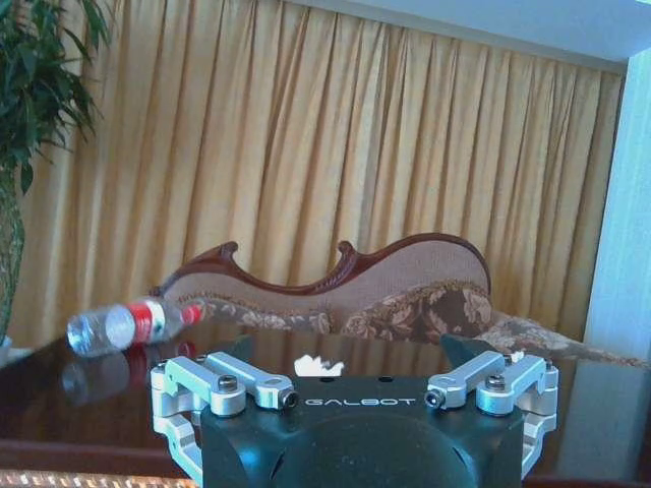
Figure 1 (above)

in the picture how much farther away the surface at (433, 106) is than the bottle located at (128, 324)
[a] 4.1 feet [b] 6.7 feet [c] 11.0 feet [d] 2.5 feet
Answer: b
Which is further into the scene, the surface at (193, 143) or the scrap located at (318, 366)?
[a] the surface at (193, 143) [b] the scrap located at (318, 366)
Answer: a
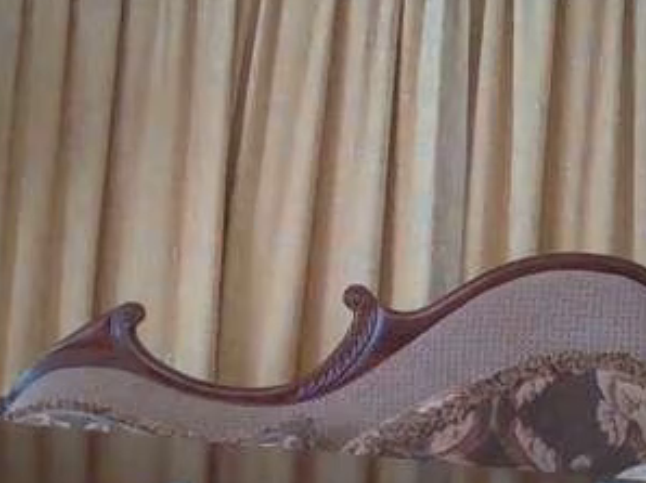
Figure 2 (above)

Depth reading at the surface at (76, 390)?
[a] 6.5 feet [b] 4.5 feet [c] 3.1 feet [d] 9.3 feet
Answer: a
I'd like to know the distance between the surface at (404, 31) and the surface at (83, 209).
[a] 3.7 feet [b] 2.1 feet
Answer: a
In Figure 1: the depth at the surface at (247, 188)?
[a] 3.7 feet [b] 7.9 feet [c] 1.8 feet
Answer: b
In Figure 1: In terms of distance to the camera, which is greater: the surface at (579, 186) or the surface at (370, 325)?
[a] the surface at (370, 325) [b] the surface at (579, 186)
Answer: b
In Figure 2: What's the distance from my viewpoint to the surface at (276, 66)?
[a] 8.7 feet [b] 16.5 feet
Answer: a
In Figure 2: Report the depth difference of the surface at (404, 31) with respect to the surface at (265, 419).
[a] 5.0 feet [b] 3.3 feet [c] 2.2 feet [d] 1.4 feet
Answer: c
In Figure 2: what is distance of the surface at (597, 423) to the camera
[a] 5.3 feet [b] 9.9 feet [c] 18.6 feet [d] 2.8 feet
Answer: a
